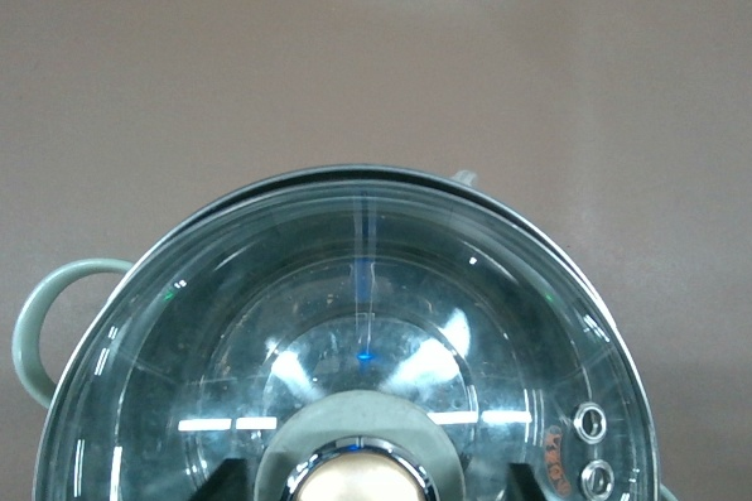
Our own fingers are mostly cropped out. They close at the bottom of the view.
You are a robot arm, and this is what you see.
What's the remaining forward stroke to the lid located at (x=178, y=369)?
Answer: 2.0 inches
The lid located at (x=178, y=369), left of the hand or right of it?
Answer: left
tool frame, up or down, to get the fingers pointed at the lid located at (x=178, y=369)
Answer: up
